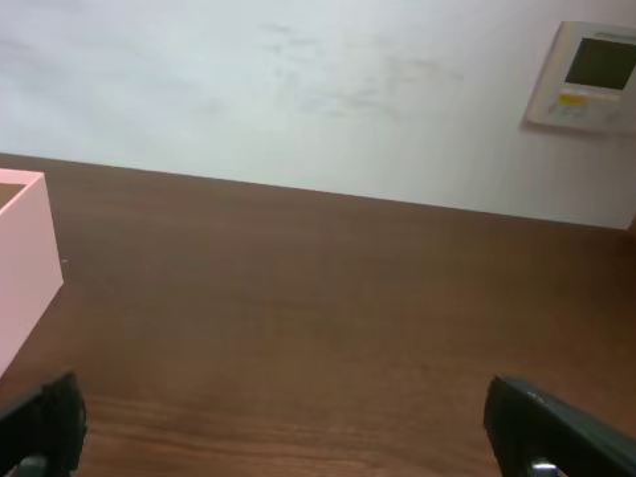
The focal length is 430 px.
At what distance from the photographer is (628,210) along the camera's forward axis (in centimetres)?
66.0

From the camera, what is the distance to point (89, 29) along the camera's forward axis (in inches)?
20.01

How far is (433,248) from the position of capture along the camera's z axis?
52.9 cm

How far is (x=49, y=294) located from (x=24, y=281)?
1.89 inches

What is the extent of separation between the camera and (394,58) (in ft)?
1.785

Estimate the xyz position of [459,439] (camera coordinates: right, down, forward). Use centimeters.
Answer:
(9.5, 13.6, 29.6)

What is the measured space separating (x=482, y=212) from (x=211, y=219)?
1.313ft

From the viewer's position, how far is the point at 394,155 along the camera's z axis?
1.999 feet

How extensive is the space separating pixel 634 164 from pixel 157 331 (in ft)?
2.161

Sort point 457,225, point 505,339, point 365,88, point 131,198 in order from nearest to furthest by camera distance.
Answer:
1. point 505,339
2. point 131,198
3. point 365,88
4. point 457,225

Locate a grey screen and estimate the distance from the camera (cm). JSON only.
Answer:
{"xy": [602, 77], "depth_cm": 55.5}

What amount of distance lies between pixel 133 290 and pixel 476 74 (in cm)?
48.2

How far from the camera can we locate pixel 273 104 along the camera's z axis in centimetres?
56.5

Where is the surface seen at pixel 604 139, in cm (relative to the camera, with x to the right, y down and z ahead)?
(38.7, -13.4, 60.2)

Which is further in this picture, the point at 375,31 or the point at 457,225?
the point at 457,225

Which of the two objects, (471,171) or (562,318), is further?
(471,171)

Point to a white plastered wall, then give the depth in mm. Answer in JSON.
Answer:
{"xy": [268, 93], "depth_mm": 558}

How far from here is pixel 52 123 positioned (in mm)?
560

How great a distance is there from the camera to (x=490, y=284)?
480 millimetres
